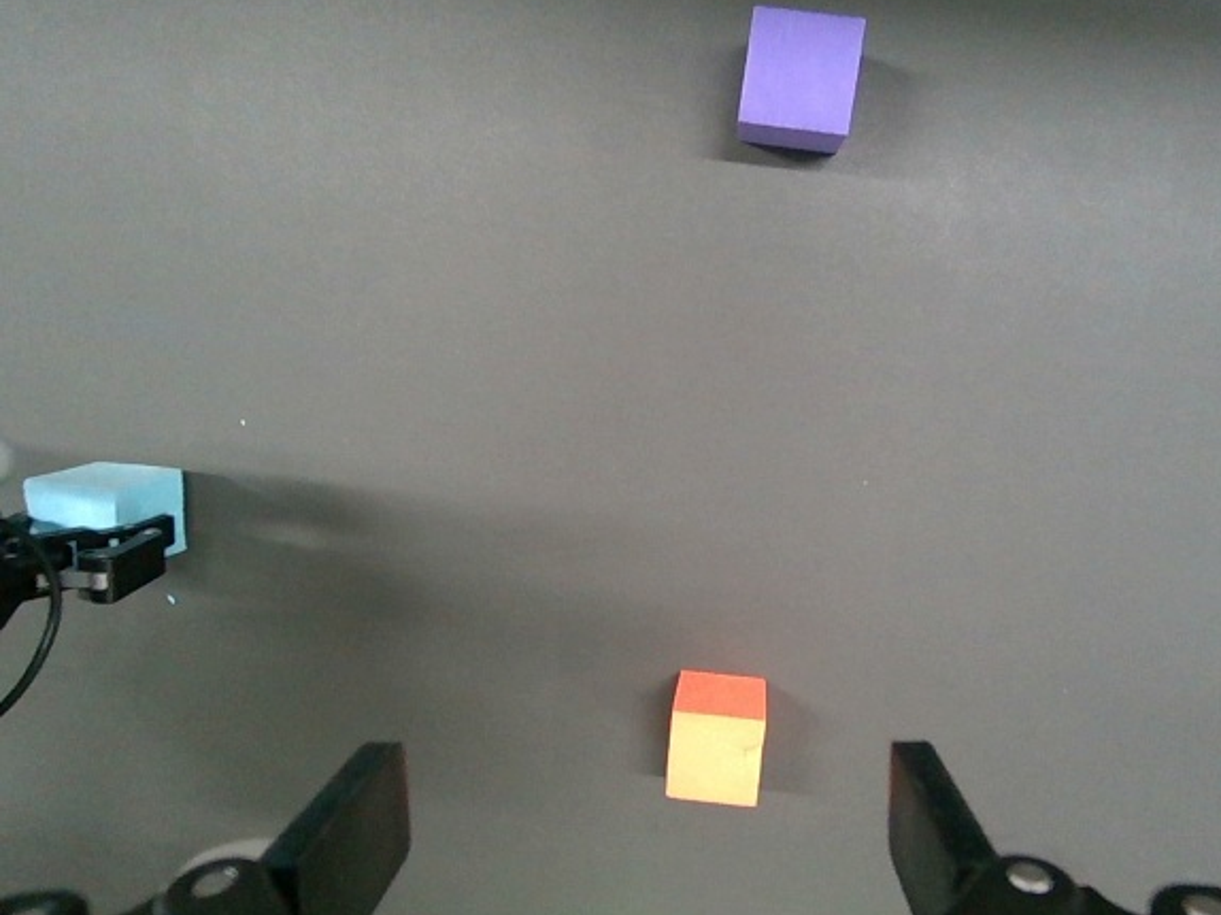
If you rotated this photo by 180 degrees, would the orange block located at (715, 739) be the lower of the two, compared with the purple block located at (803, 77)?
no
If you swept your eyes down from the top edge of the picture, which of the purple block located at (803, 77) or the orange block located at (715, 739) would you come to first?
the purple block
